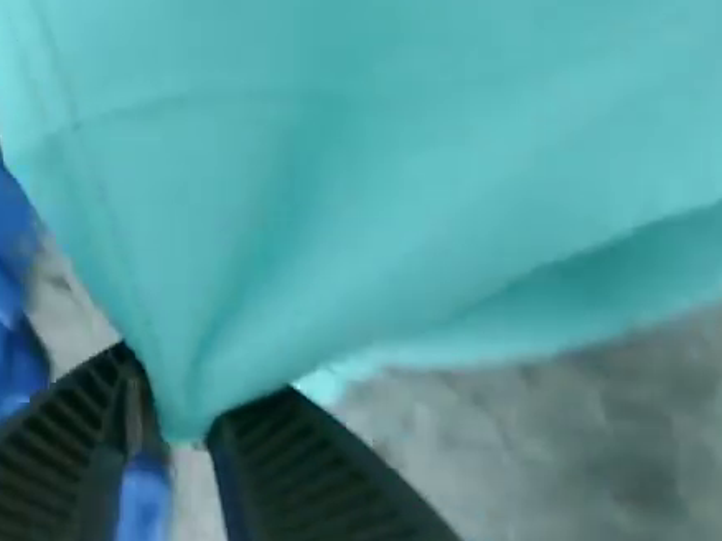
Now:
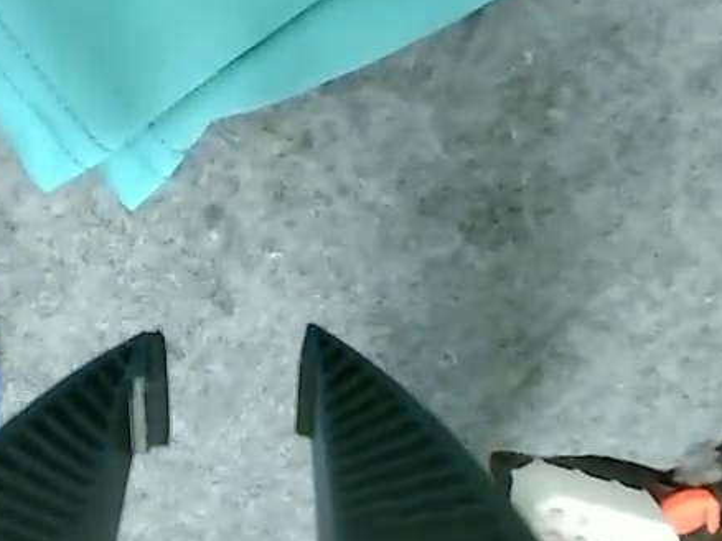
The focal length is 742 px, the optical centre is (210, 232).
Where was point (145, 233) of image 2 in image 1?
hidden
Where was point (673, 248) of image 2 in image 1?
out of view
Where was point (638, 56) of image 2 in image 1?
out of view
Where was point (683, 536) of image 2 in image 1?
out of view
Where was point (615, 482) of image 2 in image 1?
out of view
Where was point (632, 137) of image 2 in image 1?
out of view
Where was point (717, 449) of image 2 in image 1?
out of view
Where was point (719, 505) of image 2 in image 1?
out of view
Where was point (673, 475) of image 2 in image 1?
out of view
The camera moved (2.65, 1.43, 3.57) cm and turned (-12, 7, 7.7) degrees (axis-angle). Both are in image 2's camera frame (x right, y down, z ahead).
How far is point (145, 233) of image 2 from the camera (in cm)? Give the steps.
In image 1: hidden, so can't triangulate
Depth by eye ≈ 18.6 cm
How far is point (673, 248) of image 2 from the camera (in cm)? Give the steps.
In image 1: out of view, so can't triangulate
Depth by eye ≈ 20.3 cm
